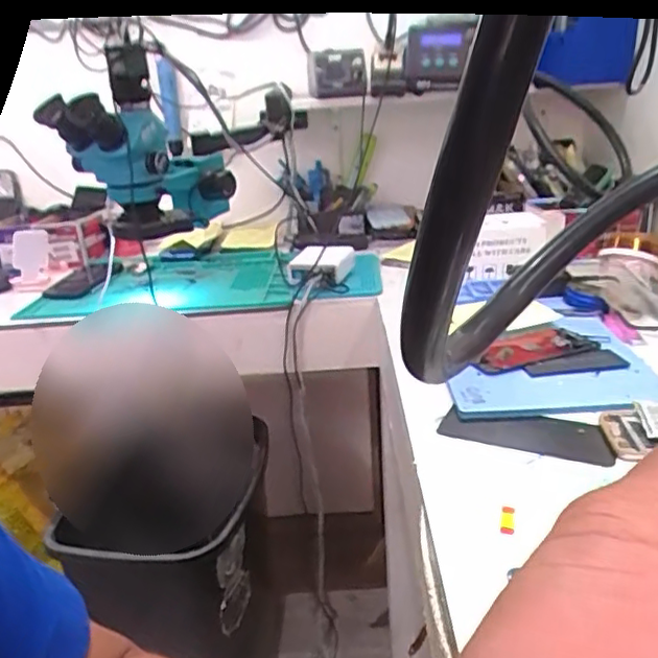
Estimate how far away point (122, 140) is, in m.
0.887
